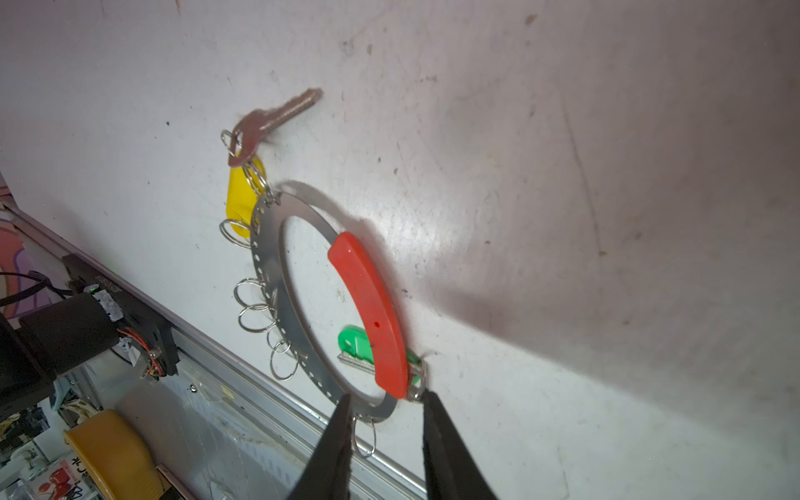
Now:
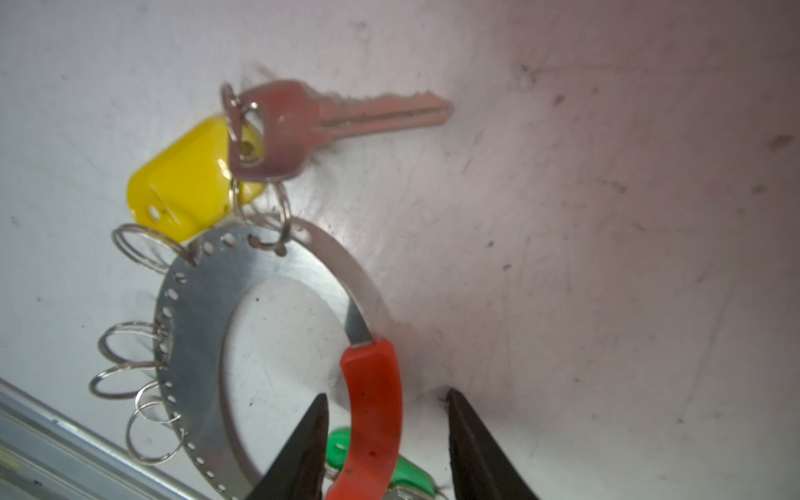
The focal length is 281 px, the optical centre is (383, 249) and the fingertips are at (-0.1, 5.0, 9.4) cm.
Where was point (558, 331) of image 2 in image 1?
[451, 204]
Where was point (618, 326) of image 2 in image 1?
[490, 182]
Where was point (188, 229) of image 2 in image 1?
[249, 215]
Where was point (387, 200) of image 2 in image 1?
[318, 159]
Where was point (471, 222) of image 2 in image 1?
[363, 151]
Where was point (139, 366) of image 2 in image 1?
[257, 306]
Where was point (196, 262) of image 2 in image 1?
[257, 232]
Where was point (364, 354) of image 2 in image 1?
[337, 246]
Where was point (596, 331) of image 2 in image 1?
[478, 194]
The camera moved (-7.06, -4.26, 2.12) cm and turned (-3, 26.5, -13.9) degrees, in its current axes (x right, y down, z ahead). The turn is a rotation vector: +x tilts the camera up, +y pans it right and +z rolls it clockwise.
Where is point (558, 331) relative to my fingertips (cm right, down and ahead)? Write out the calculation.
In image 1: (451, 204)
Lens distortion: small
Corrected for the turn = (451, 204) rotated by (3, -26.5, 13.9) degrees = (331, 191)
Shift in x = 331 - 558 = -227 px
Pixels from centre = 331 - 383 = -52 px
Depth = (focal length * move right - pixels from centre * move ahead) / shift = (281 * (-7.06) - (-52) * 2.12) / (-227) = (-1983.86 - (-110.24)) / (-227) = -1873.62 / (-227) = 8.3 cm
Right of the camera = (x - centre x) * depth / focal length = (558 - 383) * 8.3 / 281 = 5.2 cm
Down from the camera = (y - centre y) * depth / focal length = (331 - 249) * 8.3 / 281 = 2.4 cm
From the fingertips = (right, down, depth) - fingertips = (5.2, 2.4, 8.3) - (-0.1, 5.0, 9.4) = (5.3, -2.6, -1.1) cm
Would the fingertips close on that exact spot? no
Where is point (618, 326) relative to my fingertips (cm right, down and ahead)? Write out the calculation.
In image 1: (490, 182)
Lens distortion: small
Corrected for the turn = (490, 182) rotated by (3, -26.5, 13.9) degrees = (371, 182)
Shift in x = 371 - 618 = -247 px
Pixels from centre = 371 - 383 = -12 px
Depth = (focal length * move right - pixels from centre * move ahead) / shift = (281 * (-7.06) - (-12) * 2.12) / (-247) = (-1983.86 - (-25.44)) / (-247) = -1958.42 / (-247) = 7.9 cm
Right of the camera ~ 6.6 cm
Down from the camera ~ 2.0 cm
From the fingertips = (right, down, depth) - fingertips = (6.6, 2.0, 7.9) - (-0.1, 5.0, 9.4) = (6.7, -3.0, -1.5) cm
Would the fingertips close on that exact spot? no
